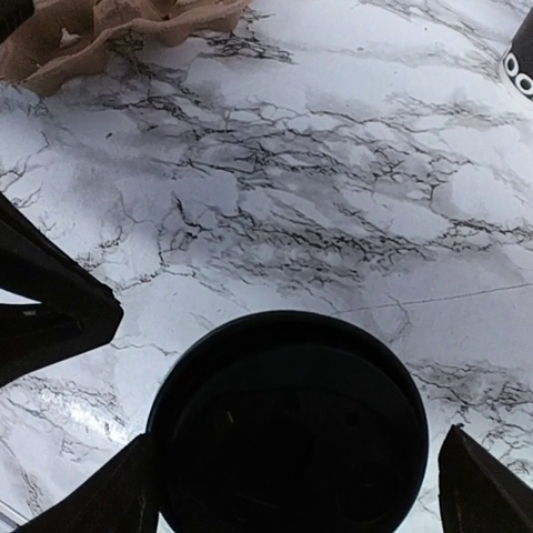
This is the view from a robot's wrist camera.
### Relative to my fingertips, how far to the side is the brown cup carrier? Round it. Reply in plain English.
20 centimetres to the left or so.

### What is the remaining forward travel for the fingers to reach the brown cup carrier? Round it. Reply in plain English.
That'd be 24 centimetres.

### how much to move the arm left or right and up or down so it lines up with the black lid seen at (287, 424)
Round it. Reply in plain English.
Translate 0 centimetres to the left and 1 centimetre up.

